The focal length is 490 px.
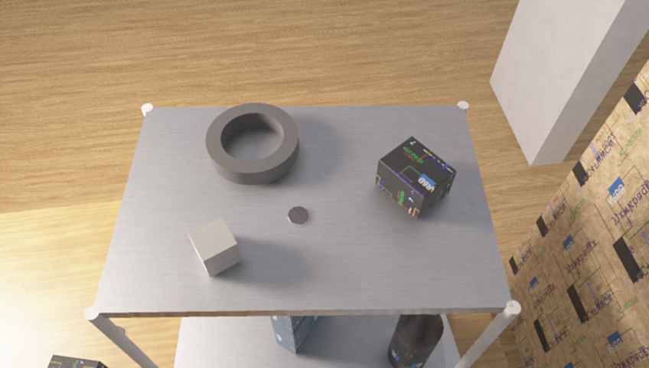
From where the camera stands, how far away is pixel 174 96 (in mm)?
2104

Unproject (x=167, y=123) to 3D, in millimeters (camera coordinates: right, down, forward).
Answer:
(-204, -79, 628)

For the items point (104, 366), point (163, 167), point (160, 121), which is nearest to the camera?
point (163, 167)

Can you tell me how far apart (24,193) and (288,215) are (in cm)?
166.5

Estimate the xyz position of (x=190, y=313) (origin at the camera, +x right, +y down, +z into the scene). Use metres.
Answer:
(-0.134, 0.131, 0.488)

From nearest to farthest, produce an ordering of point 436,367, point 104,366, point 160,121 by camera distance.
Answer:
point 160,121
point 104,366
point 436,367

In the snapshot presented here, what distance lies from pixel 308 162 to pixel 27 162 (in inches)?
68.31

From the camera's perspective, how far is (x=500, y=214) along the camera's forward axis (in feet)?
5.788

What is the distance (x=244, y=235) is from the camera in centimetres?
53.2

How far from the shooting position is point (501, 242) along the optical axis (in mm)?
1697

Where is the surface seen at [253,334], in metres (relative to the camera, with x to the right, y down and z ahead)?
(-0.114, 0.241, 0.779)

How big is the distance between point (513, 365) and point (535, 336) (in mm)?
149

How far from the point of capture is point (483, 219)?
1.788 feet

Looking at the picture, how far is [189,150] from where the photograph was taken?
601 mm

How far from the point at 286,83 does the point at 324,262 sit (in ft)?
5.675

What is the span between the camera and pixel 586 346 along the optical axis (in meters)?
1.125

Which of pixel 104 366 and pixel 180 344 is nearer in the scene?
pixel 104 366

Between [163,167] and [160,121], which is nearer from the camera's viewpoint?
[163,167]

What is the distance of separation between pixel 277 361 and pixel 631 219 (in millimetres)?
717

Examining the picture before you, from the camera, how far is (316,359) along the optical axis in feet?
2.481

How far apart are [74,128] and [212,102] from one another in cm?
56.7

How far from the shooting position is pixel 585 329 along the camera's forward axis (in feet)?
3.687

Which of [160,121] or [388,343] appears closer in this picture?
[160,121]
